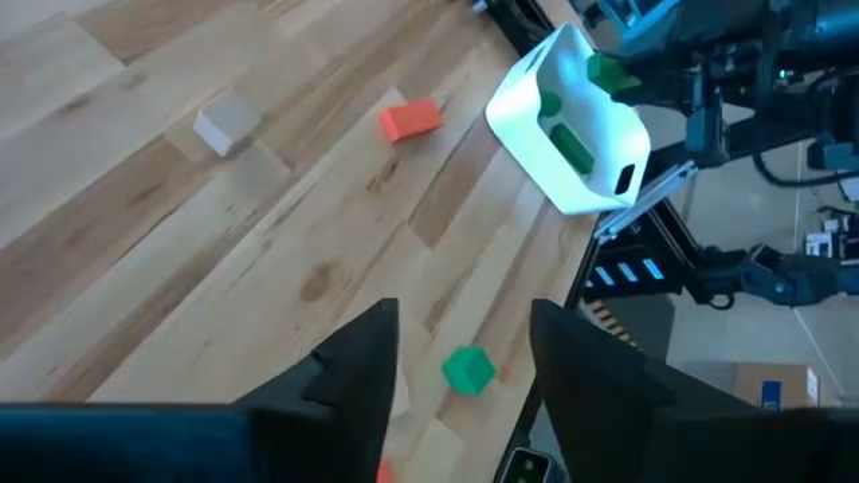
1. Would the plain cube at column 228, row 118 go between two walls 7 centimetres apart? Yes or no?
yes
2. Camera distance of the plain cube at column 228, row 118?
299 millimetres
